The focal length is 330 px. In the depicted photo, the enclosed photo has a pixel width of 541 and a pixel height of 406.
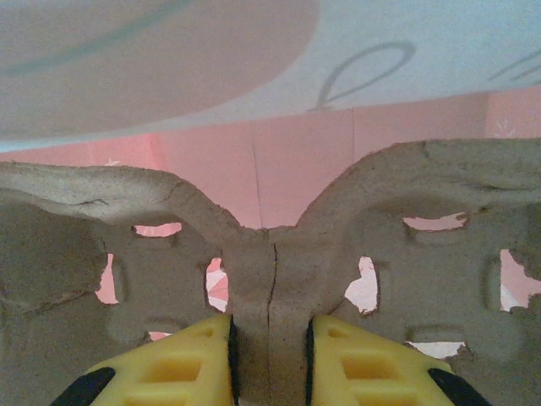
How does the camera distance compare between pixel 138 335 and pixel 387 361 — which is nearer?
pixel 387 361

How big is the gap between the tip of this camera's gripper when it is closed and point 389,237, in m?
0.048

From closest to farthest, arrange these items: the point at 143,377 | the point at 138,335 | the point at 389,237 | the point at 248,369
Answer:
1. the point at 143,377
2. the point at 248,369
3. the point at 389,237
4. the point at 138,335

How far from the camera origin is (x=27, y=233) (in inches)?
4.36

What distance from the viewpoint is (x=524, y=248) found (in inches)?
4.14

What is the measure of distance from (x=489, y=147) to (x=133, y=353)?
0.285 feet

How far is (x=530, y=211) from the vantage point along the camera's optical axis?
0.100m

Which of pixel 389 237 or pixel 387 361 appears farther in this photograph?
pixel 389 237

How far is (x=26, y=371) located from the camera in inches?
4.48

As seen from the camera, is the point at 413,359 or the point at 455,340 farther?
the point at 455,340

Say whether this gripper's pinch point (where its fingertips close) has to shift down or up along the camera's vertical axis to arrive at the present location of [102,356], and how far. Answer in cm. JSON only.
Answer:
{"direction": "down", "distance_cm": 2.3}

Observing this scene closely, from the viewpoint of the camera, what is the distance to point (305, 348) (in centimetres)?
8.2

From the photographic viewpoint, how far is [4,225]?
4.09 inches

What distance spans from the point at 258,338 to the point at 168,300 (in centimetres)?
5.9

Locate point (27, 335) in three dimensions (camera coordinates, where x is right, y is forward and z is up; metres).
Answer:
(-0.086, 0.116, -0.045)

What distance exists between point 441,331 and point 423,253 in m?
0.030

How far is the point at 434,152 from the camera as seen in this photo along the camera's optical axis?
0.069 m

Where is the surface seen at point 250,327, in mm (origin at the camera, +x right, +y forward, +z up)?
(-5, 81, -30)

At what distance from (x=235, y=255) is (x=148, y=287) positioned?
0.200 ft

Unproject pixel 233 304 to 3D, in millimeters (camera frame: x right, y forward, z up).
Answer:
(-9, 83, -24)

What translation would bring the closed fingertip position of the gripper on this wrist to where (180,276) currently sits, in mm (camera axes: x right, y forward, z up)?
(-34, 31, 9)

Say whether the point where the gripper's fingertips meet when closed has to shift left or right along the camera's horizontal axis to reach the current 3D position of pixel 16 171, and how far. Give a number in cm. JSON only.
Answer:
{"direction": "left", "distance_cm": 6.2}

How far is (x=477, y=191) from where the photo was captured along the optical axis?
7.7 centimetres

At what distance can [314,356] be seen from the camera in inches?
2.82

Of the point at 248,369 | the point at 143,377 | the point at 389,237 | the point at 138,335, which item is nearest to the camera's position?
the point at 143,377

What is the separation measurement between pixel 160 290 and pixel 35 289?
0.043 metres

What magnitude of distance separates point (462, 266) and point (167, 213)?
96 millimetres
